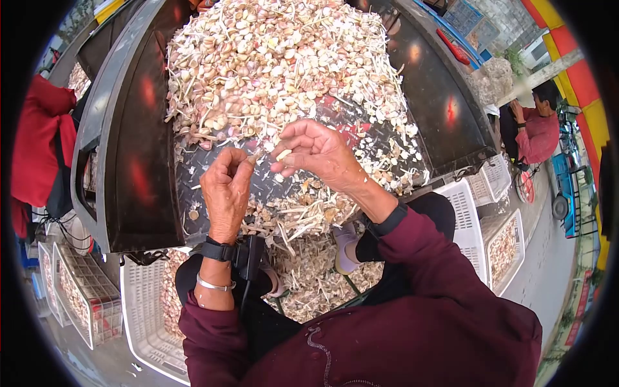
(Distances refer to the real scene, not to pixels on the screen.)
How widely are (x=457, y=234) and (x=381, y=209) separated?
0.719 metres

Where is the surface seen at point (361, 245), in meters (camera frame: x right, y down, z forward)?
(0.150, 0.170, 0.591)

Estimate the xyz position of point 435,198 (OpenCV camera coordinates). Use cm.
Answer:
(27.6, 1.7, 38.7)

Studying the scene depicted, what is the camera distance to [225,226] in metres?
0.247

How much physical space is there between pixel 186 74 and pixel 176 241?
0.382m

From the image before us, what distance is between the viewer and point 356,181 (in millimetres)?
278

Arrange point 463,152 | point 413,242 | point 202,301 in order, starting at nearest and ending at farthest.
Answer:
point 202,301 → point 413,242 → point 463,152

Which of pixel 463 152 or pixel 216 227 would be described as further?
pixel 463 152

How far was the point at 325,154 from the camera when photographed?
0.899 ft

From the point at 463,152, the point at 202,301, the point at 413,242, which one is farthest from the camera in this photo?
the point at 463,152

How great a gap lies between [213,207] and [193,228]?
0.186 m

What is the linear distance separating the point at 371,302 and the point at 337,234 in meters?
0.401

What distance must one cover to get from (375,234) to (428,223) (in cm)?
9.8

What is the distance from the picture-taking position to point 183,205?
374 mm

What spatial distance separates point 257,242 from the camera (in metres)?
0.287

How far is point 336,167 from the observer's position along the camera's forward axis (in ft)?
0.875

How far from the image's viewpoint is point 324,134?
0.263 metres

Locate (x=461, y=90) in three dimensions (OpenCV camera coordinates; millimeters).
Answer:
(338, -229, 313)

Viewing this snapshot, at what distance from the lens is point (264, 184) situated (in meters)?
0.423

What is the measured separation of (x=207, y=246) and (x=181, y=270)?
13.4 centimetres

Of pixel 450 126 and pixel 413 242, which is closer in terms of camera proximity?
pixel 413 242

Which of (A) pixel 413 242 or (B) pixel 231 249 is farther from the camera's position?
(A) pixel 413 242

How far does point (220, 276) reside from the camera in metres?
0.241
